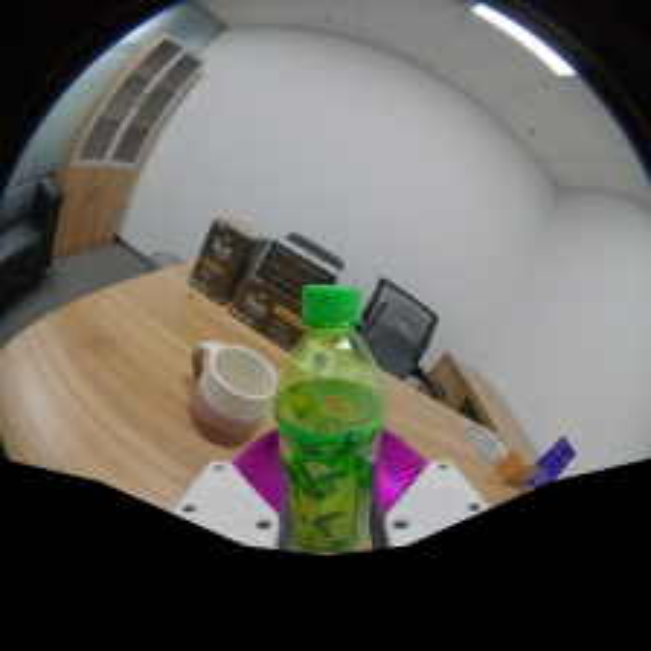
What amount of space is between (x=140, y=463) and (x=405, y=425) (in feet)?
1.505

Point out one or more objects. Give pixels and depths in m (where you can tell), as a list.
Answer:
- wooden table (103, 379)
- clear bottle (326, 414)
- white mug (231, 387)
- dark box (228, 263): 0.435 m

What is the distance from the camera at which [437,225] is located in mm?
1515

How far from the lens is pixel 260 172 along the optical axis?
1.478 metres

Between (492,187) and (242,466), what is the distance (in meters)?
2.075

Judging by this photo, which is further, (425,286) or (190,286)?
(425,286)

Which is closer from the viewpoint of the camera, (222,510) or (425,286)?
(222,510)

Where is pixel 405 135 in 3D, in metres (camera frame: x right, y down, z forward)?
(0.534, -1.289, 1.304)

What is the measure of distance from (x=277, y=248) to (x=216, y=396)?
280 mm

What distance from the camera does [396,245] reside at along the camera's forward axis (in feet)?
5.217

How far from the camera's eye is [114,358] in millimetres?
220

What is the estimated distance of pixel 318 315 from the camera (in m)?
0.103

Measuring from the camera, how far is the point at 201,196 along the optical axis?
5.081 feet

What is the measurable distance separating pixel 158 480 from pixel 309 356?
198mm

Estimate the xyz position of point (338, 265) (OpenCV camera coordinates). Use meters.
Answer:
(0.064, -0.328, 1.407)

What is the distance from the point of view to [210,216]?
63.08 inches

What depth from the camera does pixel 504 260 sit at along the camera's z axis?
5.011 ft
